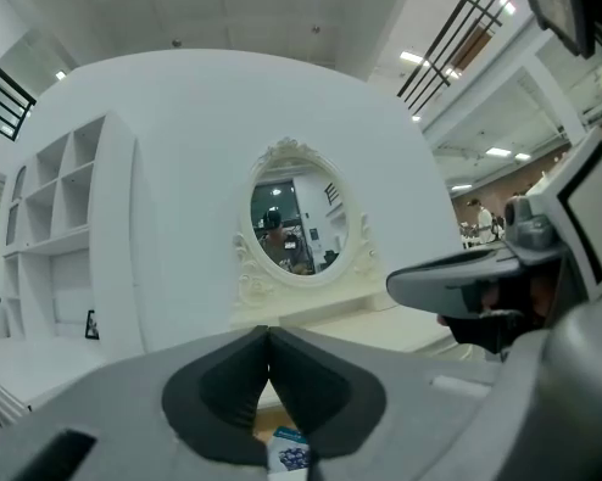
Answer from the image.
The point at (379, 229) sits 91.5 cm from the camera.
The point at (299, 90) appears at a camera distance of 99.1 cm.
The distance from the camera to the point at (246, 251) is 75.3 cm.
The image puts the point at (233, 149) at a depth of 83.6 cm.
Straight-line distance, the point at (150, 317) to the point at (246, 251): 56.2 cm.
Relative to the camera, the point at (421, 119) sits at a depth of 125.9 cm.
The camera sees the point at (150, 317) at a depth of 63.8 cm.
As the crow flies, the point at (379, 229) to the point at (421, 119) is 115.5 cm.
